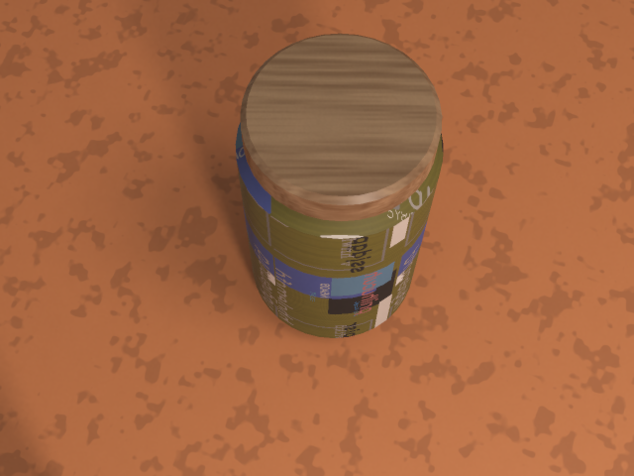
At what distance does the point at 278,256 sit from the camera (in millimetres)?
321

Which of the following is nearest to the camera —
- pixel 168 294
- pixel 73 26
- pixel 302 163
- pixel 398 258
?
pixel 302 163

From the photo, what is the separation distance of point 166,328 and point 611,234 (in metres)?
0.201

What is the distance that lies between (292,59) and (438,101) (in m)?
0.049

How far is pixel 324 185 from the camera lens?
0.907 ft

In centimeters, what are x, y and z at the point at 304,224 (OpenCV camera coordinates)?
(-0.4, -0.4, 29.1)

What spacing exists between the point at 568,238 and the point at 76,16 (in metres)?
0.263

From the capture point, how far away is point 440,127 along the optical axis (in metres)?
0.287

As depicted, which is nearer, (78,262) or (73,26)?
(78,262)

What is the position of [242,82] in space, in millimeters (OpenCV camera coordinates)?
(-36, -75, 441)

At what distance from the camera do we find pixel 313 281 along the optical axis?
1.070ft

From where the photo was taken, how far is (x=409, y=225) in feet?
0.994

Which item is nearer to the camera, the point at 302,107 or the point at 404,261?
the point at 302,107

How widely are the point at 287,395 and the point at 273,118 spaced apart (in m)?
0.136

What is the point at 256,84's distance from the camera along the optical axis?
0.292 metres

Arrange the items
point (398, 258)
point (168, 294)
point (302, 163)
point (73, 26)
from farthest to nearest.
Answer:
point (73, 26)
point (168, 294)
point (398, 258)
point (302, 163)

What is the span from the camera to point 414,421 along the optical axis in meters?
0.371

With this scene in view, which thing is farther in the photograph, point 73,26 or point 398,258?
point 73,26

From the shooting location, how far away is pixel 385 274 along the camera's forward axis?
33.0 centimetres

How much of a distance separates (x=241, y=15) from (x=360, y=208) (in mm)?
213

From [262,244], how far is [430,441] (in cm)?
11.2

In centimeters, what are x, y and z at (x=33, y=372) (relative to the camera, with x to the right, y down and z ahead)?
(-11.8, 5.6, 37.9)

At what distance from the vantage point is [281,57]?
0.973 ft
